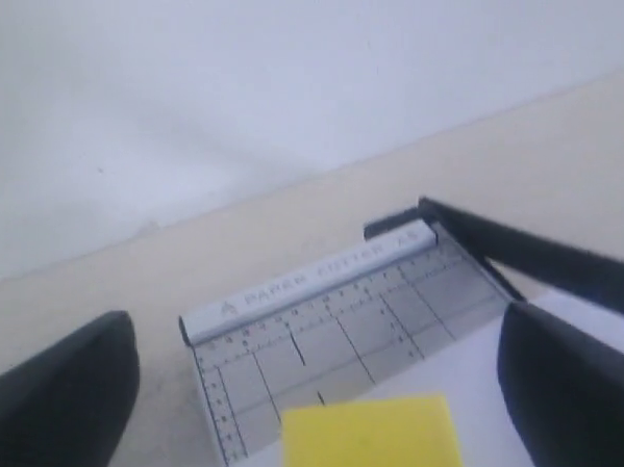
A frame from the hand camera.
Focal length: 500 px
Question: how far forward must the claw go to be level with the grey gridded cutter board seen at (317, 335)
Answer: Roughly 13.7cm.

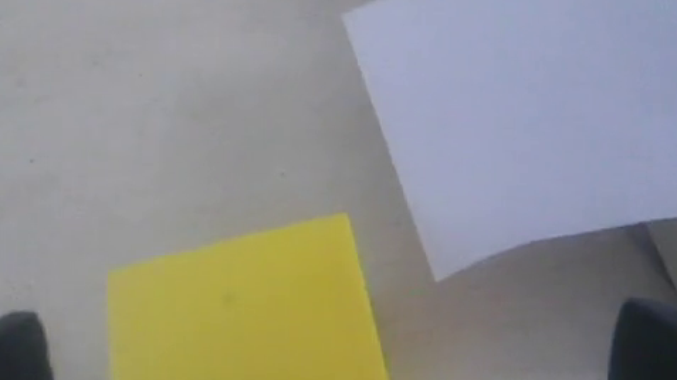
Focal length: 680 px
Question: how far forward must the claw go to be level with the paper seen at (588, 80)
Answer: Roughly 9.4cm.

